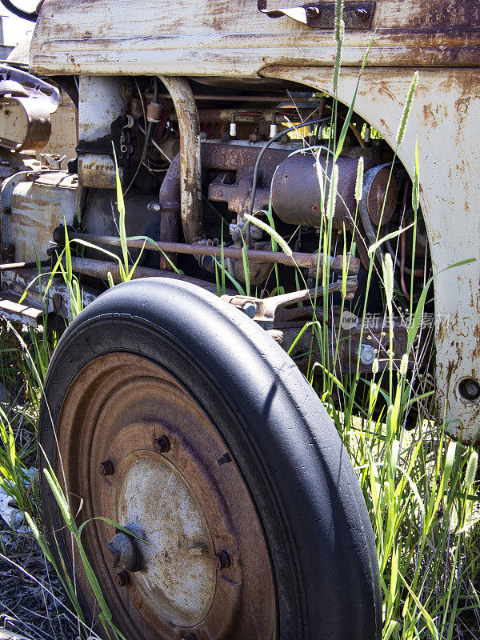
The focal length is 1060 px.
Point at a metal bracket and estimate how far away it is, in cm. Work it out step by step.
Pixel: (279, 302)
Endpoints: (226, 302), (356, 286)
Apparent span = √((356 - 226)² + (302 - 286)²) = 131 px
Actual span ≈ 19.3 cm
Depth = focal length · actual span / apparent span = 1060 · 19.3 / 131 = 156.2 cm
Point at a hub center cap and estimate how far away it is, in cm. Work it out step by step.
Pixel: (166, 538)
Endpoints: (141, 450), (194, 624)
Apparent span = √((194 - 141)² + (624 - 450)²) = 182 px
Actual span ≈ 26.2 cm
Depth = focal length · actual span / apparent span = 1060 · 26.2 / 182 = 152.6 cm
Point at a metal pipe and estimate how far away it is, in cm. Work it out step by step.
Pixel: (214, 250)
Endpoints: (54, 234), (358, 265)
Apparent span = √((358 - 54)² + (265 - 234)²) = 306 px
Actual span ≈ 53.5 cm
Depth = focal length · actual span / apparent span = 1060 · 53.5 / 306 = 185.3 cm
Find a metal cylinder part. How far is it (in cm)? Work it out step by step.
Pixel: (310, 192)
Endpoints: (273, 187), (396, 195)
Apparent span = √((396 - 273)² + (195 - 187)²) = 123 px
Actual span ≈ 20.6 cm
Depth = focal length · actual span / apparent span = 1060 · 20.6 / 123 = 177.5 cm
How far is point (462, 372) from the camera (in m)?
1.63
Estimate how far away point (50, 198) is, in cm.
243.9
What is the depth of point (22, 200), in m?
2.54
